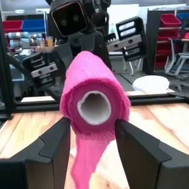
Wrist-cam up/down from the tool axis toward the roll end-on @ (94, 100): Up.
